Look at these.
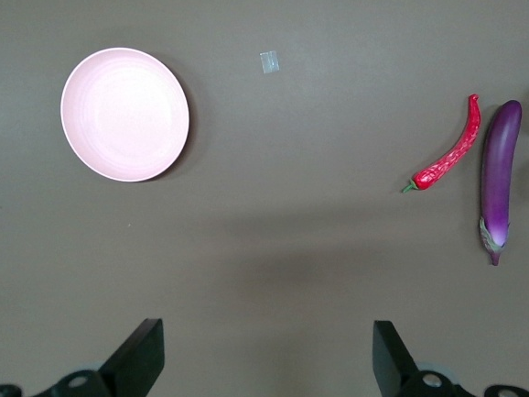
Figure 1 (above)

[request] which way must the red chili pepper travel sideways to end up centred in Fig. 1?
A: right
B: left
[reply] B: left
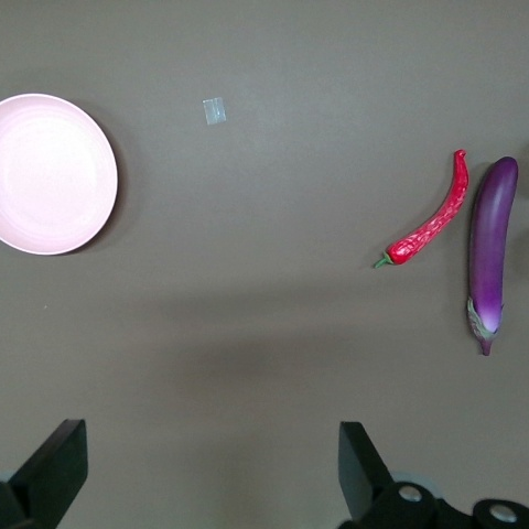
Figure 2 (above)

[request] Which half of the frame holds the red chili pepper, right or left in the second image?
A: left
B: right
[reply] B: right
